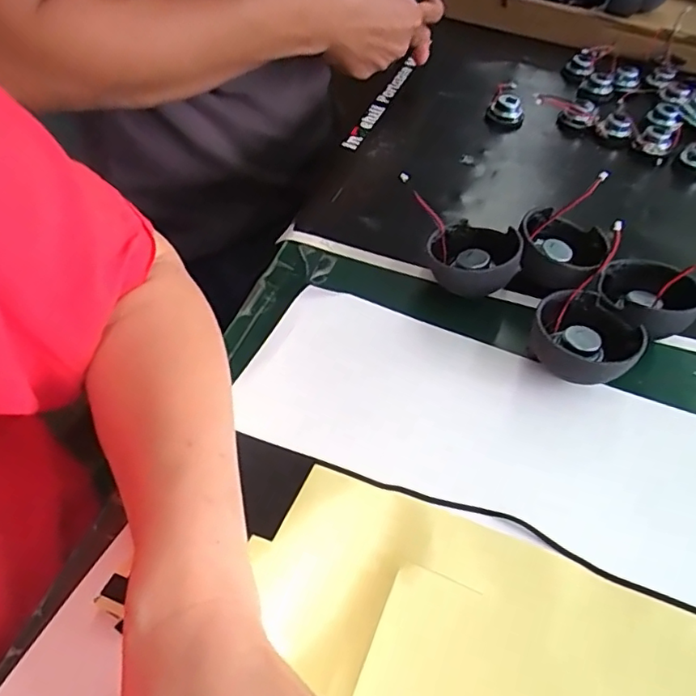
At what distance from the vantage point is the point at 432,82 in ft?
2.052

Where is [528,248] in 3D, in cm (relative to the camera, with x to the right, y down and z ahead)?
(12.2, -6.7, 38.7)

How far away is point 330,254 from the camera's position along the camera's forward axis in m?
0.421

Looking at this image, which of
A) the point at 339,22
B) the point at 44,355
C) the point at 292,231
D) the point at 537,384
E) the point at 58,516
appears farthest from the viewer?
the point at 339,22

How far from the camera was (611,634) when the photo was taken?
254 mm

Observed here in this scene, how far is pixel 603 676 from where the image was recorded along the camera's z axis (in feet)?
0.796

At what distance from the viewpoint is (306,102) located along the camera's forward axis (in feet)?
2.055

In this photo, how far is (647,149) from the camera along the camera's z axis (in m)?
0.542

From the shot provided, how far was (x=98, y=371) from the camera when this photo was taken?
28.5 centimetres

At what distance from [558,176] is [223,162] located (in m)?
0.331

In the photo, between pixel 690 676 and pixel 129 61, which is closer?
pixel 690 676

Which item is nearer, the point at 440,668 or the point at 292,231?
the point at 440,668

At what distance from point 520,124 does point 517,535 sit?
44.4cm

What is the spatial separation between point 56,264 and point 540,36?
0.696 metres

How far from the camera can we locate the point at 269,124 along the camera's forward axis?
0.599 metres

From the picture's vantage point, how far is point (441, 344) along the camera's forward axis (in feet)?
1.222

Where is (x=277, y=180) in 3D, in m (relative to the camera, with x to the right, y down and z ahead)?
(-0.079, -0.190, 0.647)

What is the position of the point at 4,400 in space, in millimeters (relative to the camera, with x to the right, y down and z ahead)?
(-153, 23, 254)

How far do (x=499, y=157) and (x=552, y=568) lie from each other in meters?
0.385

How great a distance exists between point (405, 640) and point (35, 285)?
224mm

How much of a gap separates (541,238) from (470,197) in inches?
3.11

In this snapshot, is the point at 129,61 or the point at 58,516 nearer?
the point at 58,516

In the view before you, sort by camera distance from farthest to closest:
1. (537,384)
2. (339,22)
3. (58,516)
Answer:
(339,22)
(537,384)
(58,516)
